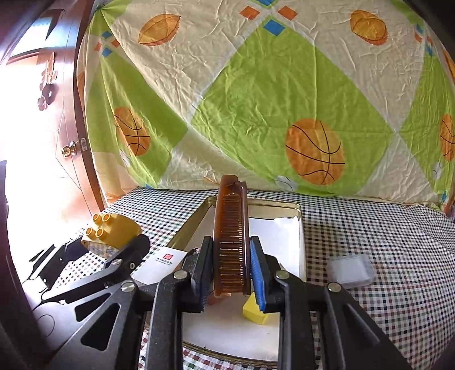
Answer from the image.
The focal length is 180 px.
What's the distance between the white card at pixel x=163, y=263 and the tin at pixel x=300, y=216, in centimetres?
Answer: 23.6 centimetres
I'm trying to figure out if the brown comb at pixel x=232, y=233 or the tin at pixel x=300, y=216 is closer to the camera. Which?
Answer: The brown comb
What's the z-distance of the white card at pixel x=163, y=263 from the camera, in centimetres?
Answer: 19.4 centimetres
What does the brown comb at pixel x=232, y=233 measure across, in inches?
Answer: 1.0 inches
